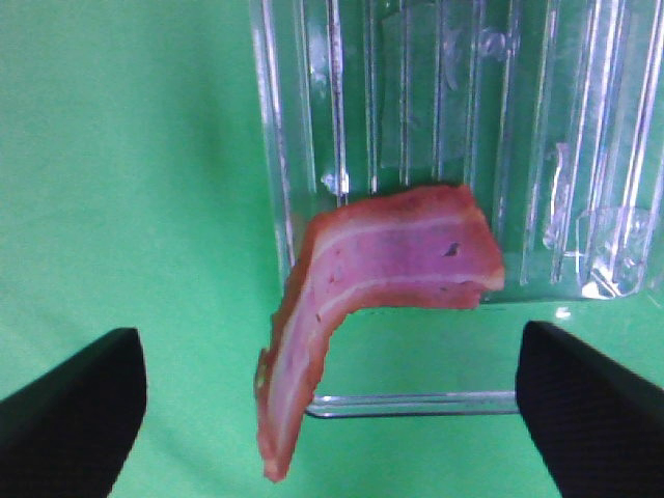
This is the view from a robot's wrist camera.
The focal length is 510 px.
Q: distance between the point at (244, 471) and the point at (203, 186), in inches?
5.3 inches
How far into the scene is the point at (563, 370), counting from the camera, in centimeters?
10.1 centimeters
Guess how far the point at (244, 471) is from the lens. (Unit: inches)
9.2 inches
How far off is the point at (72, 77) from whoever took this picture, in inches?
6.6 inches
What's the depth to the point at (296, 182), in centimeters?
17.8 centimeters
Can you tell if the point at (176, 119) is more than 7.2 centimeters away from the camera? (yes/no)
yes
